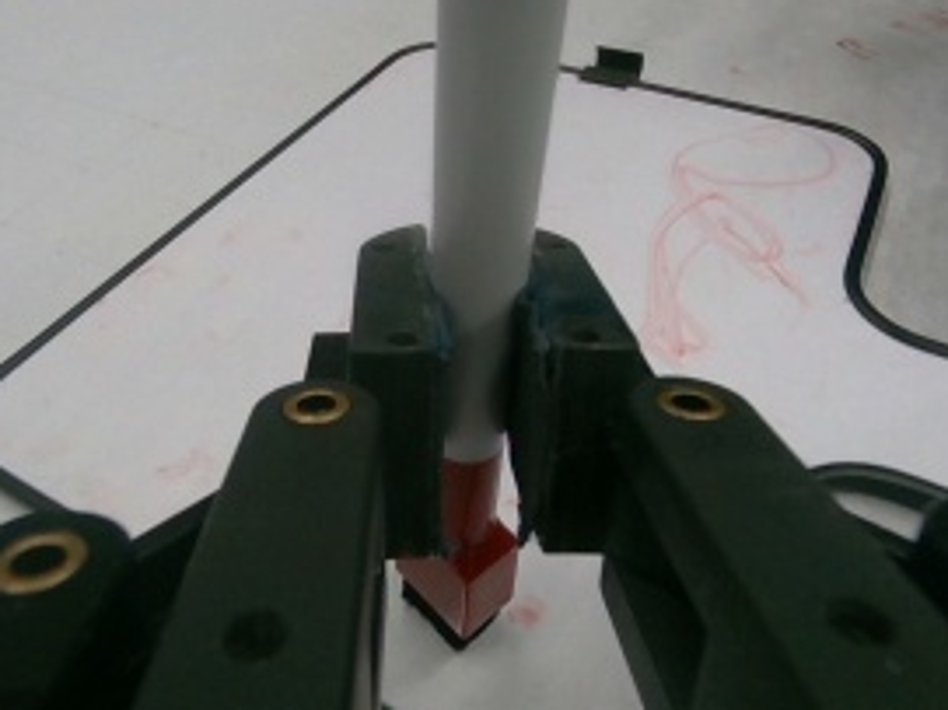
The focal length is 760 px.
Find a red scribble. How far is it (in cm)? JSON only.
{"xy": [715, 222], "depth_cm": 19.6}
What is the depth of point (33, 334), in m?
0.184
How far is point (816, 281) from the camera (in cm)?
17.9
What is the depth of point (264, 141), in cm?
24.1
